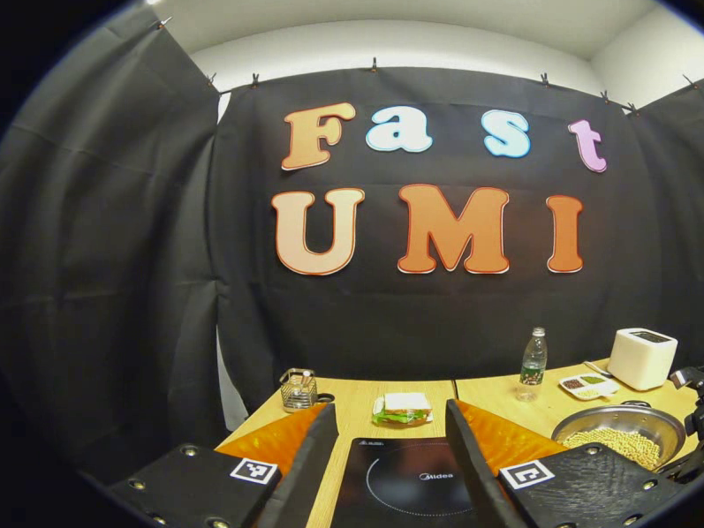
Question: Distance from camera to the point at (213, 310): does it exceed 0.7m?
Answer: Yep.

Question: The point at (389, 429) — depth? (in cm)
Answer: 52.9cm.

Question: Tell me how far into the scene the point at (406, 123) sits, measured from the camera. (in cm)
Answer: 88.3cm.

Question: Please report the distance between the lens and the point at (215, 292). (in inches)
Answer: 35.6in.

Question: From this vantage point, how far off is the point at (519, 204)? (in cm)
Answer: 81.8cm.

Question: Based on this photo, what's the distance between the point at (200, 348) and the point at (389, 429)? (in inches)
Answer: 25.7in.

